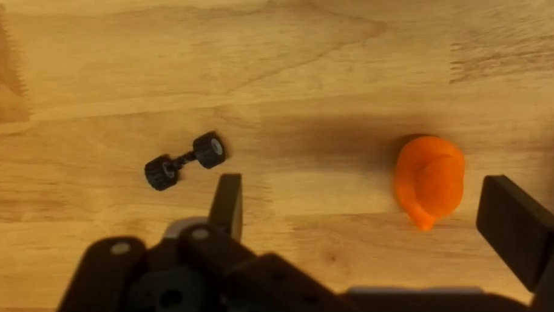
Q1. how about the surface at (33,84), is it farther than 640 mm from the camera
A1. no

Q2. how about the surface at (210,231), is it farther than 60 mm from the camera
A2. yes

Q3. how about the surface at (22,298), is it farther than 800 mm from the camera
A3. no

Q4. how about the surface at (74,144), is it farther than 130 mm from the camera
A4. yes

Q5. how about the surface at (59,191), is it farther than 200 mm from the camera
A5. yes

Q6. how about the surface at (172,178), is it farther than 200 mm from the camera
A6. yes

